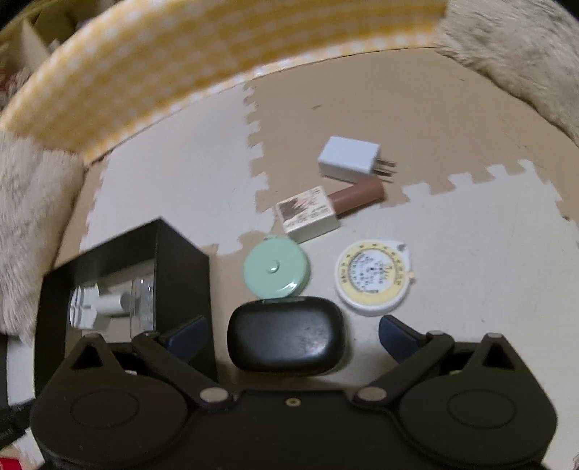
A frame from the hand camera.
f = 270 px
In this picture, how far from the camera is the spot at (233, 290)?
It's roughly 21.1 cm from the lens.
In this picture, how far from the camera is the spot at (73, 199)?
It's roughly 36.2 cm from the lens.
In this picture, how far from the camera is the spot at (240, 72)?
It's roughly 35.1 cm from the lens.
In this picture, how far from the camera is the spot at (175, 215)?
It's roughly 26.7 cm from the lens.
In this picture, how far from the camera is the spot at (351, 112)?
It's roughly 26.8 cm from the lens.
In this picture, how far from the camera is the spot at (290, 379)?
It's roughly 16.7 cm from the lens.
